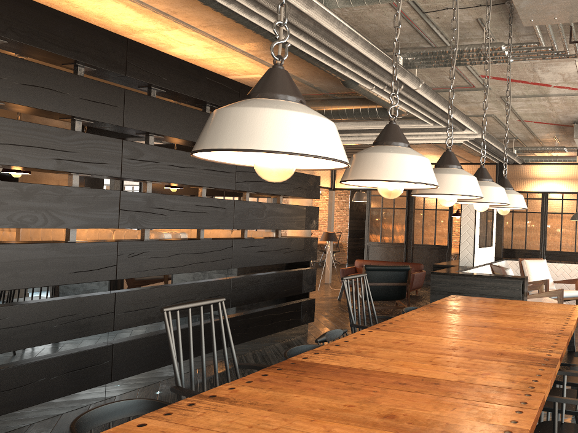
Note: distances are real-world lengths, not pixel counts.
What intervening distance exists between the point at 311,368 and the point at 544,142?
8459 millimetres

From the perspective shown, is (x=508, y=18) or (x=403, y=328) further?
(x=508, y=18)

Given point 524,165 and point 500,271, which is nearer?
point 500,271

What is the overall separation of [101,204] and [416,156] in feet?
10.3

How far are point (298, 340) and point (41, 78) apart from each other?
3.65 m

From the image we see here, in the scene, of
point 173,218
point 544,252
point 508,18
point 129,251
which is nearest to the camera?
point 508,18

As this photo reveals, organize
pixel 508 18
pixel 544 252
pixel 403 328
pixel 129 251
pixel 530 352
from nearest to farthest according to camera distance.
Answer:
pixel 530 352 → pixel 403 328 → pixel 508 18 → pixel 129 251 → pixel 544 252

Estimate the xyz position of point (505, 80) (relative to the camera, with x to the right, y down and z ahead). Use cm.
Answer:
(236, -156, 539)

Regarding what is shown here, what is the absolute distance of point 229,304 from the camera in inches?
214

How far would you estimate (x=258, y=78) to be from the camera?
6641mm

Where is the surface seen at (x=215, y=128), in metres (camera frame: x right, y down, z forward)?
(-0.15, -0.19, 1.21)

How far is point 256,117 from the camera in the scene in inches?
46.0

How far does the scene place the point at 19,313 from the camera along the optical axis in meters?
3.94

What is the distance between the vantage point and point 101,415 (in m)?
2.09

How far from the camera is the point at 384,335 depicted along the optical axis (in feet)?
9.27

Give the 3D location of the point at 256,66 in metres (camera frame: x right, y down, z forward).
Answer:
(-0.33, -1.67, 6.09)

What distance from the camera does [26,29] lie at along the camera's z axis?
3.91 meters

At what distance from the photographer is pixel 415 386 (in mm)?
1929

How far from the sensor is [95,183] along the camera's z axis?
8694mm

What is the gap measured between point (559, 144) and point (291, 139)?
30.9ft

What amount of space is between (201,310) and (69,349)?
2.06 metres

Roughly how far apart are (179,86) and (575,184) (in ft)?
24.1

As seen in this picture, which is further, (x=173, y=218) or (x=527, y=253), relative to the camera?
(x=527, y=253)
